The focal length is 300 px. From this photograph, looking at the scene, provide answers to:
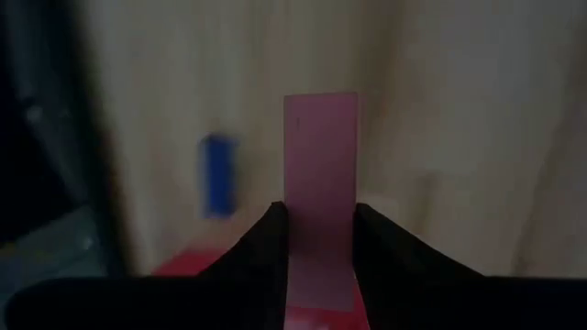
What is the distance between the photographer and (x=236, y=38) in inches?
9.15

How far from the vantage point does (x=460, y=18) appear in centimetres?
19.3

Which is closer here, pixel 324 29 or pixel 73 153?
pixel 324 29

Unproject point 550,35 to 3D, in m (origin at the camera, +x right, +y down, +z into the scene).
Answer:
(0.161, -0.083, 0.185)

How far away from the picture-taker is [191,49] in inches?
9.61

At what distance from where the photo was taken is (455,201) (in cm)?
23.3

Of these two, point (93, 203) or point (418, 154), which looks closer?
point (418, 154)

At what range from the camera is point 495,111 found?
0.675 feet

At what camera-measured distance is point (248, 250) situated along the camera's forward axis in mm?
70

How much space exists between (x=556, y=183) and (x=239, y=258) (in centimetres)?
24.8

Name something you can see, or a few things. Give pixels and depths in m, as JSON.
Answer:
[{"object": "pink block", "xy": [320, 157], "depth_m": 0.097}]

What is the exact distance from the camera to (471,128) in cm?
21.3

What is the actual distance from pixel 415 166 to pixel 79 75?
1.019ft

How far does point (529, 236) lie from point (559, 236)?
0.062ft

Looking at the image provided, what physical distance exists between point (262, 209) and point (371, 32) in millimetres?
173

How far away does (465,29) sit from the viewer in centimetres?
19.5

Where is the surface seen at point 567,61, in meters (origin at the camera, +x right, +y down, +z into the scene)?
(0.173, -0.067, 0.187)

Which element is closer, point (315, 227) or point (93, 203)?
point (315, 227)
